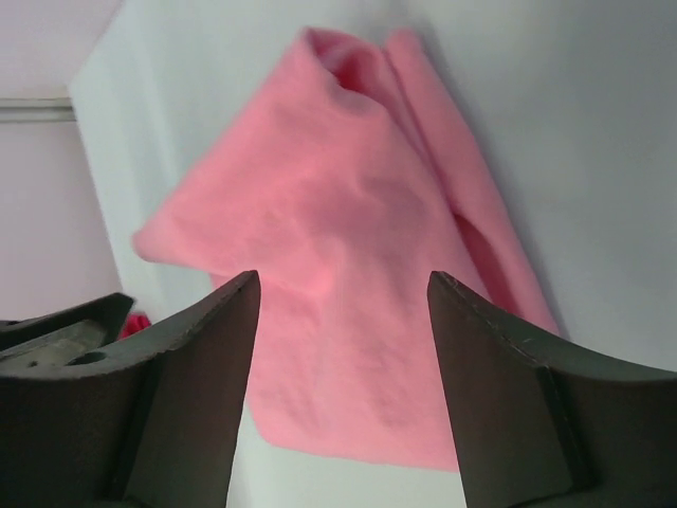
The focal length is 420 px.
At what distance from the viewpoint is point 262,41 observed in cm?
25.2

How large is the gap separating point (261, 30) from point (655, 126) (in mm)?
215

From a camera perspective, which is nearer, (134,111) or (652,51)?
(652,51)

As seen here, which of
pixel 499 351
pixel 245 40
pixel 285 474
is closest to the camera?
pixel 499 351

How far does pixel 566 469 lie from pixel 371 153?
0.136 metres

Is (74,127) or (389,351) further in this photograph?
(74,127)

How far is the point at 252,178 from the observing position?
0.711 ft

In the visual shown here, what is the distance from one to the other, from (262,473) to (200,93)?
33.6 cm

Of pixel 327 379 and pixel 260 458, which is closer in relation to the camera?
pixel 327 379

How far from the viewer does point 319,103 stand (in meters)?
0.177

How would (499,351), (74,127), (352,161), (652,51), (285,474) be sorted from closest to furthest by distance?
1. (499,351)
2. (652,51)
3. (352,161)
4. (285,474)
5. (74,127)

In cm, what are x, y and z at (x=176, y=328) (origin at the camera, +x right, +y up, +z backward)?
(-3.8, -1.6, -9.4)

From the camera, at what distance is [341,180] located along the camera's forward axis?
0.186 m

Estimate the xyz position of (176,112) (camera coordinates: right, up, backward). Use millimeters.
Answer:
(-145, 124, -356)

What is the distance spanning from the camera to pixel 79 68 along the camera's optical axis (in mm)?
495

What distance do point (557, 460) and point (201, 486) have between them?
77 millimetres

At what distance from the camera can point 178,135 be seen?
0.364 m

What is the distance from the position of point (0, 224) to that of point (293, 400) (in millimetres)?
618

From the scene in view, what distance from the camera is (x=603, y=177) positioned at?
13.8 centimetres

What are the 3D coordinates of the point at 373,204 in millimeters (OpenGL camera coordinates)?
(13, 22, -178)

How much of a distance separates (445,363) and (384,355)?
0.059m

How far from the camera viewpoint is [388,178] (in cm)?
17.4

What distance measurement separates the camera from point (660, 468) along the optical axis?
0.147ft
